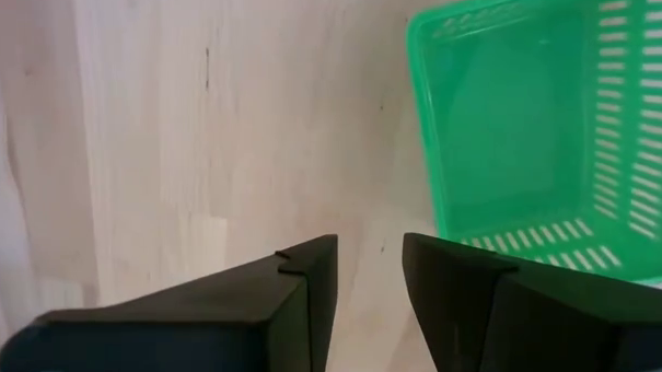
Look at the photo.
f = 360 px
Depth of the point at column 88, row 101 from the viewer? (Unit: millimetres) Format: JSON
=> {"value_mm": 190}
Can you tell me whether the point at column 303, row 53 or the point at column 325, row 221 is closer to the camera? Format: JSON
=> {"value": "point at column 303, row 53"}
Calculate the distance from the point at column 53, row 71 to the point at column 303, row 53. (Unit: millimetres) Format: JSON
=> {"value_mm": 132}
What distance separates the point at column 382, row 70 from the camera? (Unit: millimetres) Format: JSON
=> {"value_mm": 174}
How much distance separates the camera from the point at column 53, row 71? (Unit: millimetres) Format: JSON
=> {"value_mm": 185}
